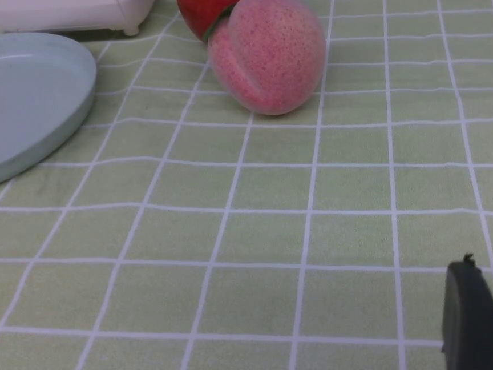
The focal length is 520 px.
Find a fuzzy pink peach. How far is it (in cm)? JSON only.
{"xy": [266, 45], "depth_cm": 32.4}
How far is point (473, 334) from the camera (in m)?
0.085
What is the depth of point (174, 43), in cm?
44.4
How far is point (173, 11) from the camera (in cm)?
48.6
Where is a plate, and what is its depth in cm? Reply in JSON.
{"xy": [18, 75], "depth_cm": 41.8}
